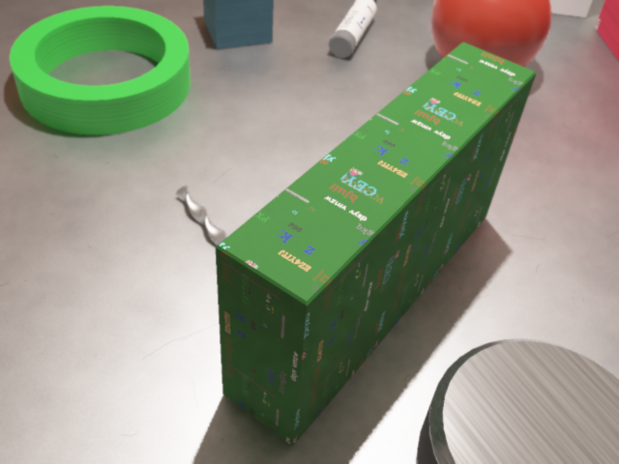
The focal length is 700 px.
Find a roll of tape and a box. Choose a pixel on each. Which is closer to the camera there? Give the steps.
Roll of tape: pixel (107, 101), depth ~ 38.2 cm
Box: pixel (362, 238), depth ~ 22.8 cm
Compare the depths: 22.8 < 38.2
Closer to the camera: box
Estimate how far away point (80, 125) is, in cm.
39.1
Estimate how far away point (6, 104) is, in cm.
41.1
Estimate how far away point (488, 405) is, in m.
0.251
